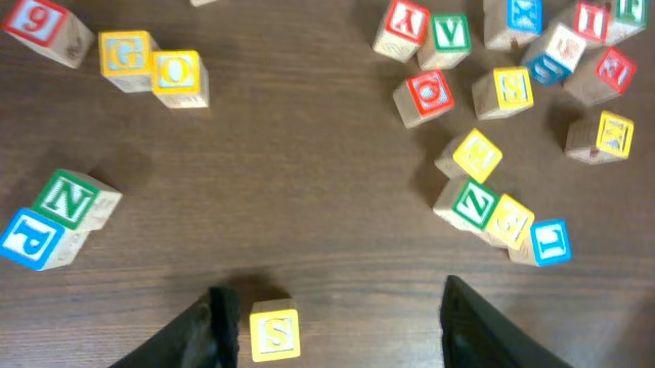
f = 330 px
Question: Cutting a strip off one side of this photo to lose the blue-faced cube at (554,54) but keep the blue block at (33,235), which side should I cut, right or left?
A: right
B: left
Answer: A

Question: With y measured downward from the top of the image, whose center has the higher y number, the blue block at (33,235) or the blue-faced cube at (554,54)?
A: the blue block
B: the blue-faced cube
Answer: A

Question: If x were measured rightward from the left edge, which of the blue-faced cube at (554,54) and the image centre would have the higher x, the centre or the object?
A: the object
B: the centre
Answer: A

Question: To tow the blue block at (33,235) closer to the centre of the photo, which side of it should the rope be tied to, left or right?
A: left
B: right
Answer: B

Question: Taking the top-left corner as the origin, which would have the maximum y pixel coordinate, the blue-faced cube at (554,54) or the blue block at (33,235)?
A: the blue-faced cube
B: the blue block
Answer: B

